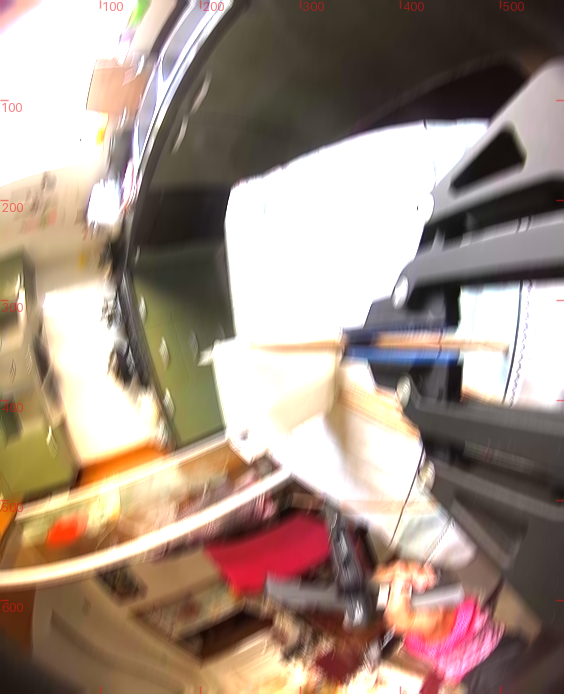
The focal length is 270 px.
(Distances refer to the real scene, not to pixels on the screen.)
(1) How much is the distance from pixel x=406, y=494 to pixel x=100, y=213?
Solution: Close to 67.1 inches.
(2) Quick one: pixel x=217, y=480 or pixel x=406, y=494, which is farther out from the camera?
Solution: The more distant is pixel x=217, y=480.
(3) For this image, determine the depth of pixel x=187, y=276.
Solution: Pixel x=187, y=276 sits about 70.9 inches away.
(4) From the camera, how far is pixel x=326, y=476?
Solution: 18.9 inches.
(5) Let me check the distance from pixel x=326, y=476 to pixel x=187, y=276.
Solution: The distance is about 68.0 inches.
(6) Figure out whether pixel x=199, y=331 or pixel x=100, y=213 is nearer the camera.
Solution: Pixel x=100, y=213, it seems.
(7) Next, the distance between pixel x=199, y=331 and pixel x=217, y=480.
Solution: Around 41.5 inches.
